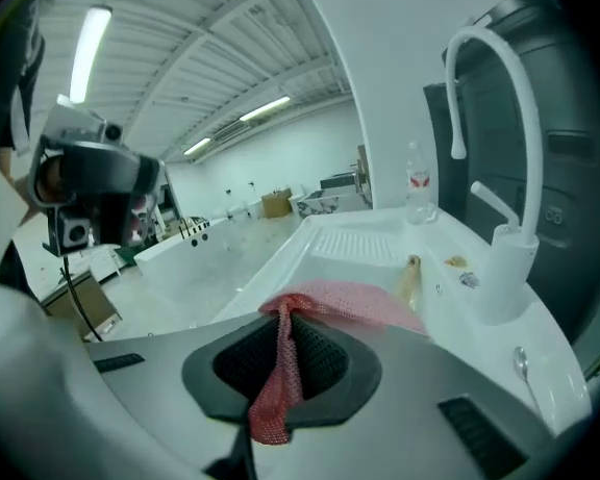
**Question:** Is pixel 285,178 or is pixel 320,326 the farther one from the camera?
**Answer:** pixel 285,178

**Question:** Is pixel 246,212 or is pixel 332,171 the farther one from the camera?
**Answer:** pixel 246,212

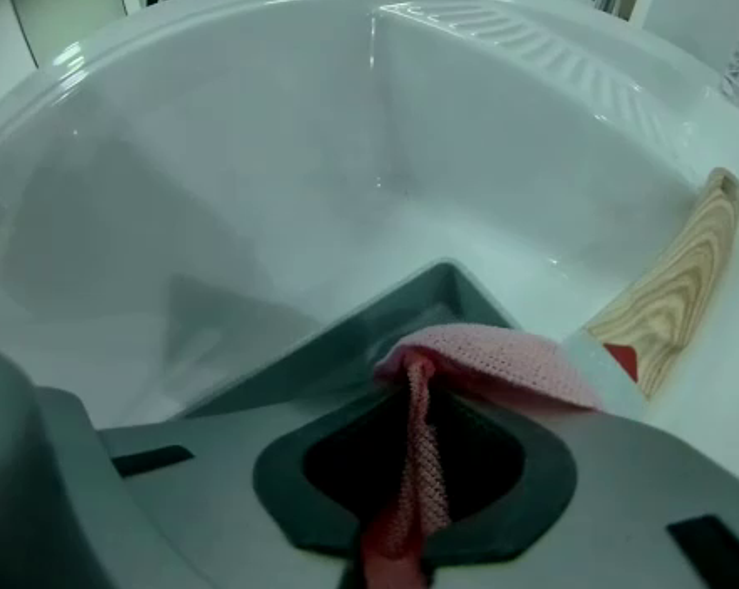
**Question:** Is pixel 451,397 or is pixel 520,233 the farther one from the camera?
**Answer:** pixel 520,233

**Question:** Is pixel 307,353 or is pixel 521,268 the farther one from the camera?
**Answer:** pixel 521,268

